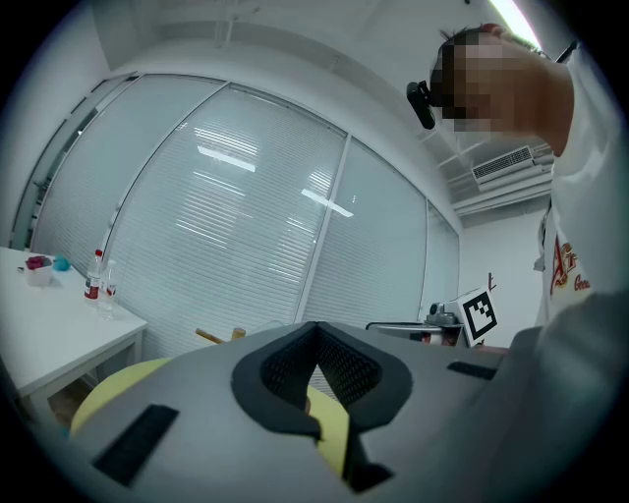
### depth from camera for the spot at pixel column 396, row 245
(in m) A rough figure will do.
1.05 metres

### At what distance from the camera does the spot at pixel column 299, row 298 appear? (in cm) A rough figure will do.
74 centimetres

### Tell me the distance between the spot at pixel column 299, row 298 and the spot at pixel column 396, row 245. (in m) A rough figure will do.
0.82 metres

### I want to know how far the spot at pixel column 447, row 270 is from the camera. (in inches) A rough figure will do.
55 inches

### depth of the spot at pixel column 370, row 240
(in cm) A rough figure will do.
96 centimetres

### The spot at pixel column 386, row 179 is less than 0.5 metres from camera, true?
nope

